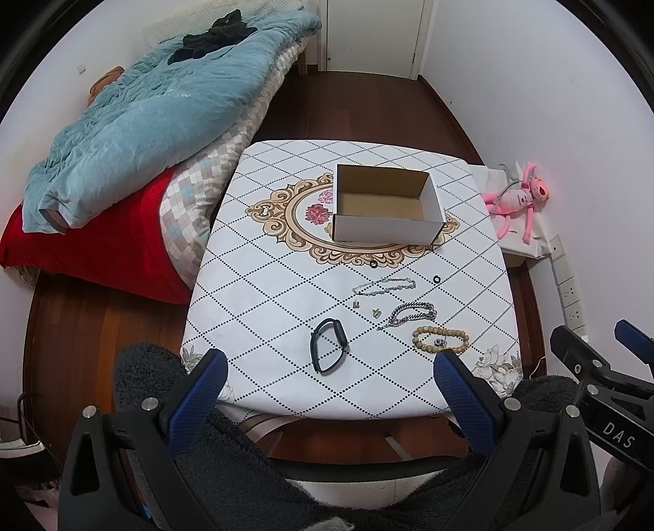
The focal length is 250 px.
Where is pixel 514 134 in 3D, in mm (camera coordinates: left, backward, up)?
(-842, -762, 649)

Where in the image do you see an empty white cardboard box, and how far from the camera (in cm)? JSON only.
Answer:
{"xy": [384, 208], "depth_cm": 44.9}

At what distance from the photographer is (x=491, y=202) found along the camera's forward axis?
0.79 m

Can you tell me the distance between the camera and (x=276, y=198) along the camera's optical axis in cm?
45.8

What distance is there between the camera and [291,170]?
0.49m

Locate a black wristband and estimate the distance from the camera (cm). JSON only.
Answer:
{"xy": [328, 345], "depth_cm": 34.7}

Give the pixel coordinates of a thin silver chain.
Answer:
[384, 285]

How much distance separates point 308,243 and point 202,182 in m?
0.29

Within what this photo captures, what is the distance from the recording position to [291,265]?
399mm

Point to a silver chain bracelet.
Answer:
[411, 315]

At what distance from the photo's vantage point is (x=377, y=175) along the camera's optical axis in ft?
1.39

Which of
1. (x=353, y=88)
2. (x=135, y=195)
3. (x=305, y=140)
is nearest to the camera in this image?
(x=135, y=195)

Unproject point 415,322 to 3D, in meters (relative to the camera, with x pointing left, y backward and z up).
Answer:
(-0.132, -0.362, -0.069)

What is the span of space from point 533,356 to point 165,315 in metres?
1.46

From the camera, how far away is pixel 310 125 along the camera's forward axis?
127.2 centimetres

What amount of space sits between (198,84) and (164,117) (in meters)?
0.16

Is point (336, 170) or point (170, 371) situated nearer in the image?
point (170, 371)

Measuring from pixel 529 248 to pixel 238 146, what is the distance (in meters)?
1.03

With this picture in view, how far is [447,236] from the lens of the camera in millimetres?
431

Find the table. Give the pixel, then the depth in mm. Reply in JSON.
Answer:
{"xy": [262, 294], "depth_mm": 376}

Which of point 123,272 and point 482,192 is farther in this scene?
point 482,192

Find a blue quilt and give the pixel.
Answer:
(135, 119)

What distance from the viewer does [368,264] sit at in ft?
1.32
